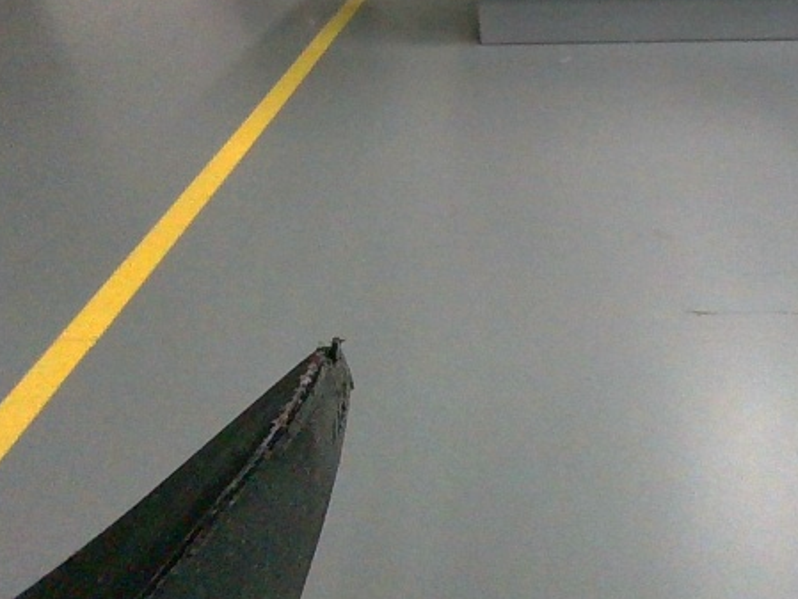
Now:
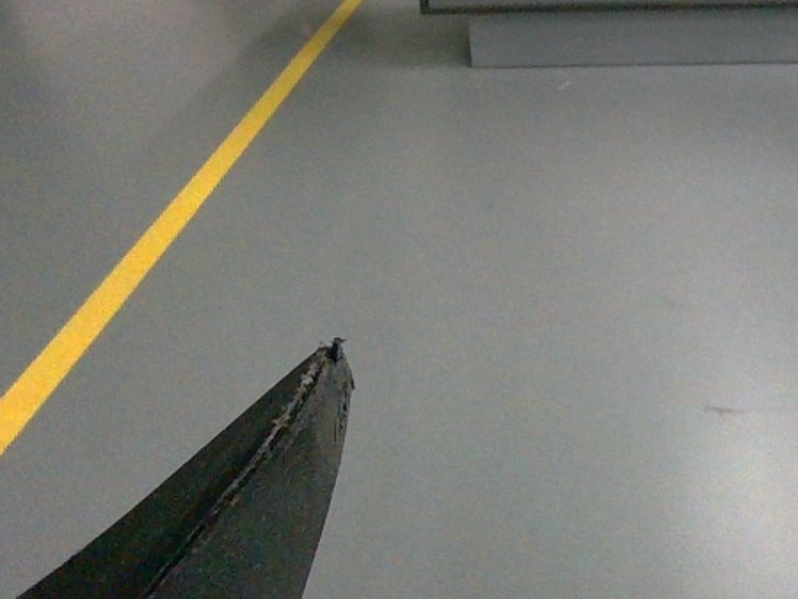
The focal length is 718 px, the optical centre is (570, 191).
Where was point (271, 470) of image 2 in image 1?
on the gripper
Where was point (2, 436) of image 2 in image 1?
[89, 338]
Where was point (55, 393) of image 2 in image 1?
[129, 307]
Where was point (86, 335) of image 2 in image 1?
[149, 263]
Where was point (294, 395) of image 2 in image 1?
on the gripper
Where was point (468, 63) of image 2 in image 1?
[477, 40]
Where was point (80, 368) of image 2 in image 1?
[148, 288]
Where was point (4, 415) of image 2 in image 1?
[88, 323]
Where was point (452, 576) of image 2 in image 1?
[478, 438]
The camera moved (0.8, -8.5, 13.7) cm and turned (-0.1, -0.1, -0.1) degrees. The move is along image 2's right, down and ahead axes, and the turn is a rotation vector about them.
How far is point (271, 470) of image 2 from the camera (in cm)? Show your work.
In image 1: it moves with the camera, so can't triangulate
Estimated depth ≈ 7.8 cm
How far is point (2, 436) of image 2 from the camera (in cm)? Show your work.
In image 1: (89, 338)
Lens distortion: small
Corrected for the turn = (89, 338) rotated by (0.1, 0.1, 0.1) degrees = (91, 336)
Disparity in y = 336 - 436 = -100 px
Pixels from centre = 336 - 191 = 145 px
Depth = (focal length · move down - pixels from centre · move ahead) / disparity = (718 · (-8.5) - 145 · 13.7) / (-100) = (-6103 - 1986.5) / (-100) = -8089.5 / (-100) = 80.9 cm
